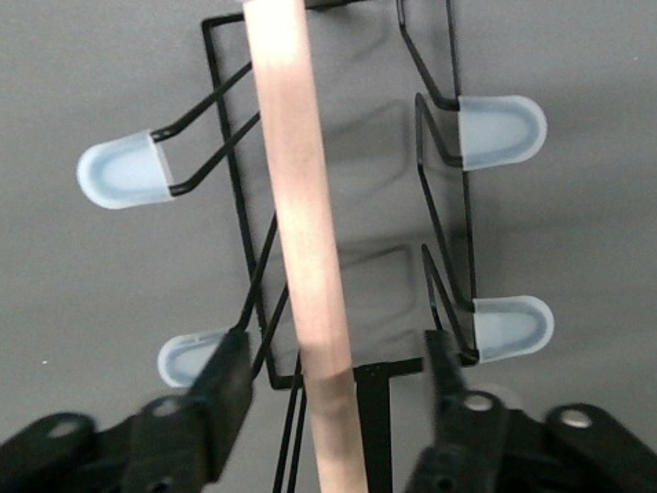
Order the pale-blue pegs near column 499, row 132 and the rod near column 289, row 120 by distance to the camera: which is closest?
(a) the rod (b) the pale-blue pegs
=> a
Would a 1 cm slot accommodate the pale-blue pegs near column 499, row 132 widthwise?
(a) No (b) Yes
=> a
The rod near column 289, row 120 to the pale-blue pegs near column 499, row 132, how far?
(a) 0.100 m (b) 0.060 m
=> b
